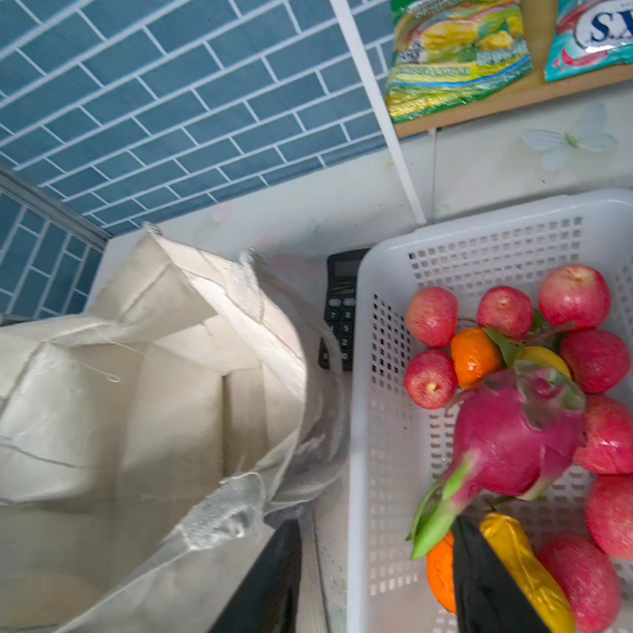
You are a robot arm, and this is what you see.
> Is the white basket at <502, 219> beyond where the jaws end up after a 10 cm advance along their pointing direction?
yes
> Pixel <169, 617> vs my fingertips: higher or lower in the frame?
lower
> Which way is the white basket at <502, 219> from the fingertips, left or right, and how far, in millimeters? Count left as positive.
-130
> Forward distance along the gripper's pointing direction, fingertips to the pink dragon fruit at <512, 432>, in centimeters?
13.7
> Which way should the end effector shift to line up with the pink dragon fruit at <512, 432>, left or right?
right
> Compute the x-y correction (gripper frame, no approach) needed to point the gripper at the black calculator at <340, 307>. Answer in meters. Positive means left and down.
[0.033, 0.097]
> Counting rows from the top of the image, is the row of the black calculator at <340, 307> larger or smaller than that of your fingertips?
smaller
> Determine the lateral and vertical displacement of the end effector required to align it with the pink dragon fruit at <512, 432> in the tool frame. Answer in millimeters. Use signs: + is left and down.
[-106, 90]
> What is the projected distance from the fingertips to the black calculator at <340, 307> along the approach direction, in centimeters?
37.0
